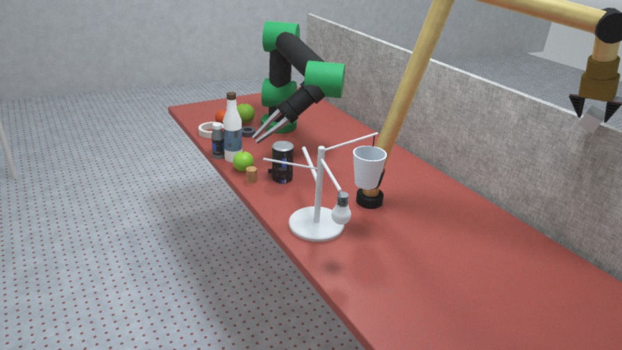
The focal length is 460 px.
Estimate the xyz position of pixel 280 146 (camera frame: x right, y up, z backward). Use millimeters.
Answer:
(-91, 85, -1396)

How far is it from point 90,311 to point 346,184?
1.107 meters

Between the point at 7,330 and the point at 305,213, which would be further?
the point at 7,330

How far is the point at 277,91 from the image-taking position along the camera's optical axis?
1706mm

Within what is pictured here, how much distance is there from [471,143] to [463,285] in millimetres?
528

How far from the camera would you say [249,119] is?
1804 millimetres

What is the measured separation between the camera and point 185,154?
288.5 cm

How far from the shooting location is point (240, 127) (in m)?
1.509

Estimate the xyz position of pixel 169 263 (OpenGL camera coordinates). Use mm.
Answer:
(-614, -385, -2008)

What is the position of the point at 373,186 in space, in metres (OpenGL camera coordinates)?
(0.157, -0.029, -1.165)

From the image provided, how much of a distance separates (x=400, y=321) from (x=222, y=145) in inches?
33.51

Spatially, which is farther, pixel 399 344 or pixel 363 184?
pixel 363 184

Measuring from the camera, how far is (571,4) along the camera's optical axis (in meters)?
0.960

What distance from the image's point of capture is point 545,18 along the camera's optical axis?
0.985 meters

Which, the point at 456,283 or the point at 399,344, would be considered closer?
the point at 399,344

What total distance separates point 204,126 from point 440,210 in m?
0.925

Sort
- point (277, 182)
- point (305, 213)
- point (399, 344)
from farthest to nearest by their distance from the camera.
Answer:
point (277, 182)
point (305, 213)
point (399, 344)

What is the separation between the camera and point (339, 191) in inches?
40.51

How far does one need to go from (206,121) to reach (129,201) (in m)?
0.861

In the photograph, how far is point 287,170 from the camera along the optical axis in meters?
1.421

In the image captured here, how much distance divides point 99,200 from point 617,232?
2244mm

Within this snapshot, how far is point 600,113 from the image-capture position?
1.072m

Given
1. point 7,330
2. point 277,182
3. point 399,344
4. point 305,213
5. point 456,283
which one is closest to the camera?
point 399,344
